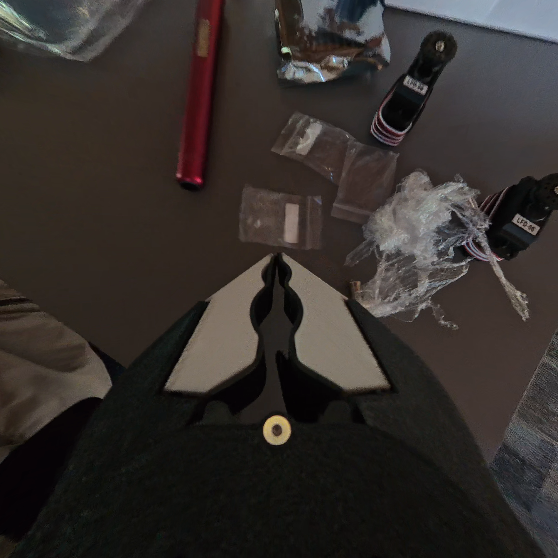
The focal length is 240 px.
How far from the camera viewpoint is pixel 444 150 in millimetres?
185

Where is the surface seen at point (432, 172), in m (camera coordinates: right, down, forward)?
(0.119, -0.083, 0.183)

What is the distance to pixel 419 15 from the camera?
19.9cm

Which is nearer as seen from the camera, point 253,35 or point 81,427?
point 253,35

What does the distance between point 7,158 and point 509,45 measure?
41.4cm

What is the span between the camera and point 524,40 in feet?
0.65

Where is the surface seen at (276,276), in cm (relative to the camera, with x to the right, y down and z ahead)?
(-0.2, -0.2, 16.5)

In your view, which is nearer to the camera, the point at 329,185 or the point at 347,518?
the point at 347,518

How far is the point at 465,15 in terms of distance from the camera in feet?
0.64

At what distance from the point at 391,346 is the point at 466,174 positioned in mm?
184

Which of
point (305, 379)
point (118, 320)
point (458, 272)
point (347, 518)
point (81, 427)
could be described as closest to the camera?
point (347, 518)

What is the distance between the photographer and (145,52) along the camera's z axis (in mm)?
194

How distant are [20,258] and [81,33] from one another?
0.19 metres

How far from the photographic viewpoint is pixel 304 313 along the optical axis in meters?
0.09

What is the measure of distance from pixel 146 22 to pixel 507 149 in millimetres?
310

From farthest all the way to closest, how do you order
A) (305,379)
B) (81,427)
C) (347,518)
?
(81,427) → (305,379) → (347,518)

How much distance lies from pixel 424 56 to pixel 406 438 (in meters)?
0.20

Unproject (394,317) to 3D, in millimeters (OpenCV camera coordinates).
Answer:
(81, 27, 166)

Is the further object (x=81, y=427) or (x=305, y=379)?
(x=81, y=427)

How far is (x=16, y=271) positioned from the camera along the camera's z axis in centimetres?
17.3

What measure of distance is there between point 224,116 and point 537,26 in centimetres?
26.2

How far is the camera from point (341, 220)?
17.7 centimetres

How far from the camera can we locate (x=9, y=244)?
6.90 inches
